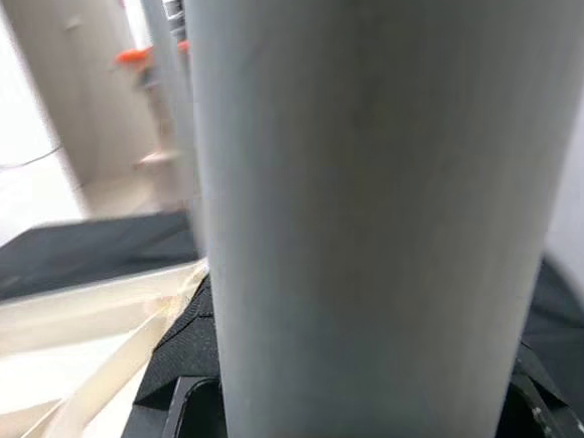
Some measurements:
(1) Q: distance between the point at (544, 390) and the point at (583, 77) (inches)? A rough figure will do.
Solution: 2
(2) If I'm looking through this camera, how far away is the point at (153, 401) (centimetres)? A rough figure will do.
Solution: 6
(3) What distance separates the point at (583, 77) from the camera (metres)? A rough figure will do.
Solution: 0.04
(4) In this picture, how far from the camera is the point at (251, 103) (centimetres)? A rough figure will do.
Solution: 5
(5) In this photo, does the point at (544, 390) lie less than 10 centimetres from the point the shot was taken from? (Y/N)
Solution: Y
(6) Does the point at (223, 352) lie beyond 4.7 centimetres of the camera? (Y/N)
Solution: Y
